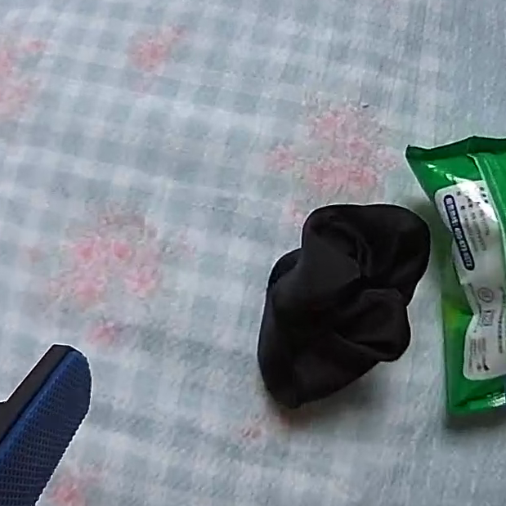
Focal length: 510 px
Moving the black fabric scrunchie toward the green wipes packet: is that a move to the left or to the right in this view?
right

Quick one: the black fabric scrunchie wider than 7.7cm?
No

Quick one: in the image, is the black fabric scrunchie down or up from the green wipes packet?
down

